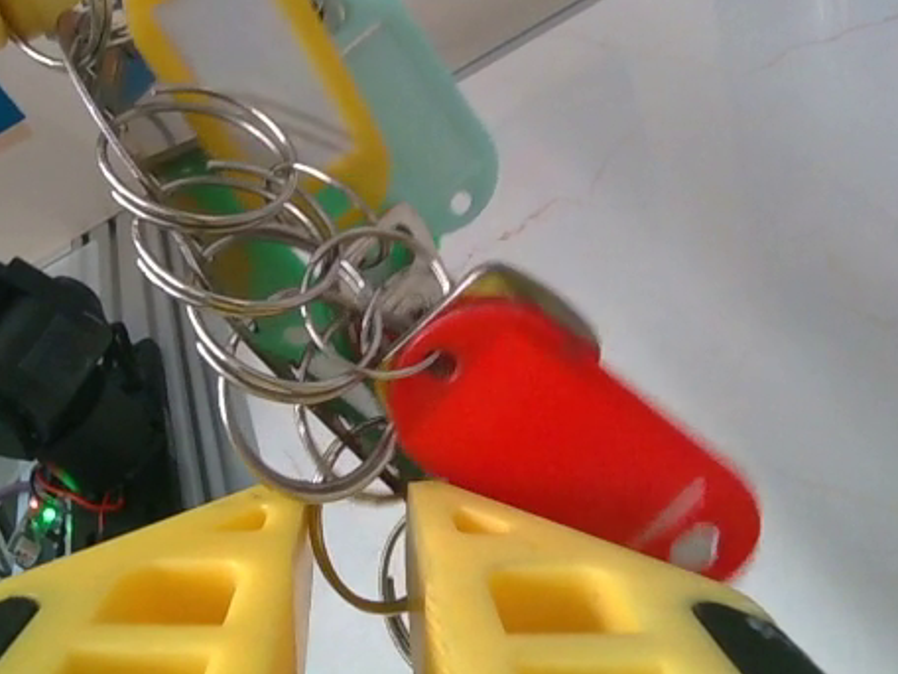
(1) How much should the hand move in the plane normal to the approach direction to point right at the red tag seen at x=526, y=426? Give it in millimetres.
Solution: Right: 21 mm; up: 7 mm.
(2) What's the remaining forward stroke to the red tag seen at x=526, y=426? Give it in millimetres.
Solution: Approx. 8 mm.
